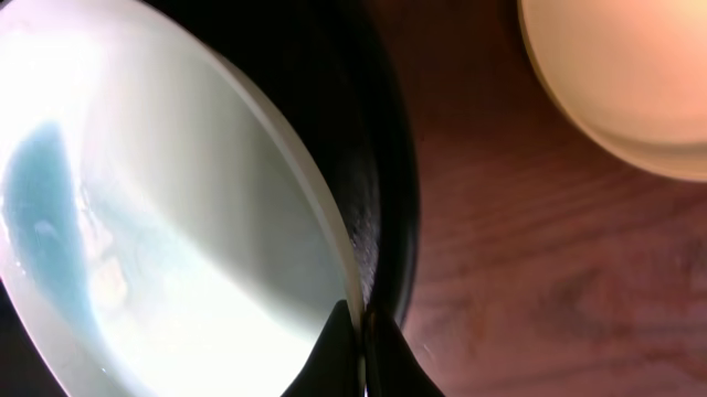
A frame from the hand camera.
Pixel (23,285) has a depth from the camera of 139 mm.
Of pixel (614,195) and pixel (352,353), nearest the camera position is pixel (352,353).
Relative to the camera, pixel (450,73) sits at a depth of 176 mm.
The distance separating pixel (614,195) and pixel (23,285) is roughly 270 mm.
In camera coordinates, pixel (584,18) has a depth of 170 mm.
Along the camera's viewing axis, pixel (359,113) is 173 mm out.
The image puts pixel (698,245) at a depth of 187 mm.
